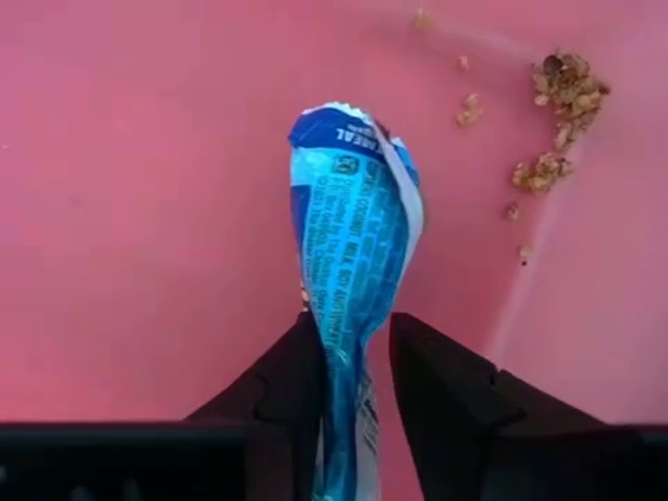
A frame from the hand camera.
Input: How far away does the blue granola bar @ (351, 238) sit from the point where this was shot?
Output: 8.9 cm
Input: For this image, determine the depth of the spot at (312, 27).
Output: 12.9 cm
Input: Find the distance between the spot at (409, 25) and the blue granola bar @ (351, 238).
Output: 7.7 cm
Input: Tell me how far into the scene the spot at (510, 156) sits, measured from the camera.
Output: 13.5 cm
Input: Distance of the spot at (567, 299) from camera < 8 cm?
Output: No
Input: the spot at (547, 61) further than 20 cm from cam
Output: No
